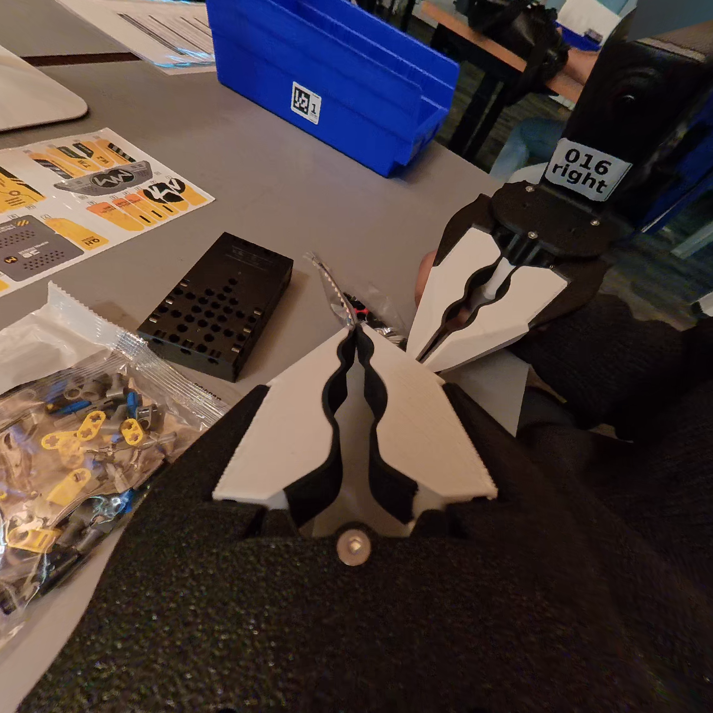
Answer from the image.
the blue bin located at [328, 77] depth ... 35 cm
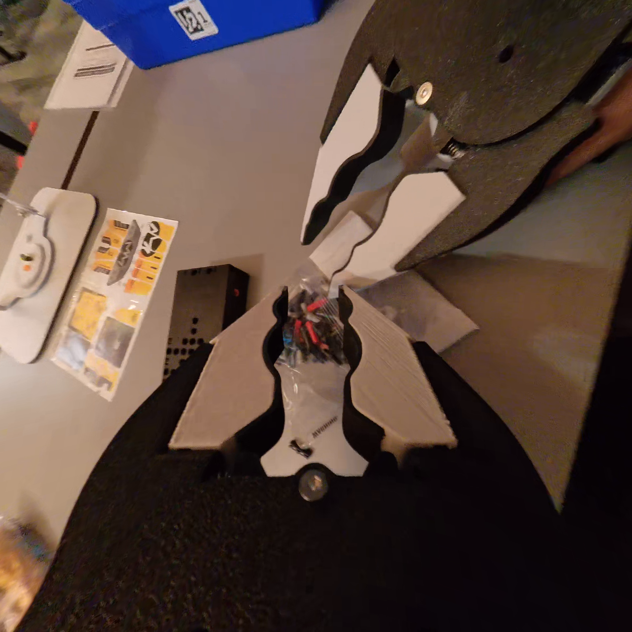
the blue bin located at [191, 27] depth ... 28 cm
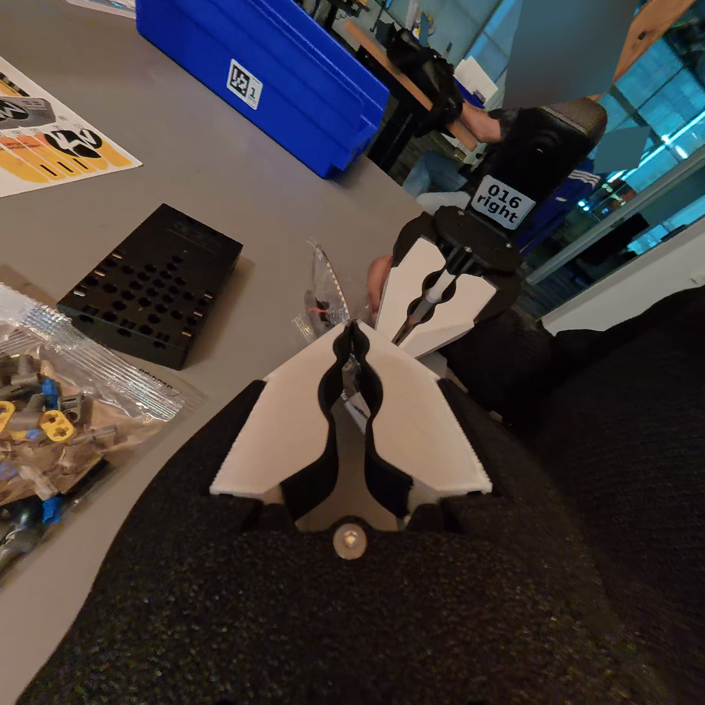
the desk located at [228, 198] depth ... 28 cm
